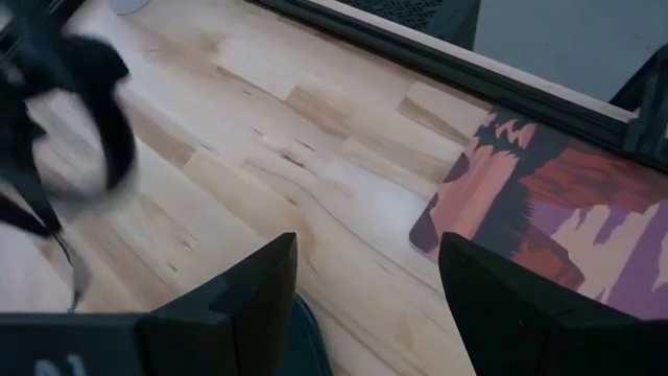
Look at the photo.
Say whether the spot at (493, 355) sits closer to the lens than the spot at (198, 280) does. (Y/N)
Y
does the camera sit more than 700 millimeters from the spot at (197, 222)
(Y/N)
N
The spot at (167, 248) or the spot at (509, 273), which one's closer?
the spot at (509, 273)
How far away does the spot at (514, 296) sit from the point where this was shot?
67 millimeters
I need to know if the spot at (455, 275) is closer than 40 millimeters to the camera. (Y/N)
N
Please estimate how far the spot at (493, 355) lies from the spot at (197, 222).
341 millimeters
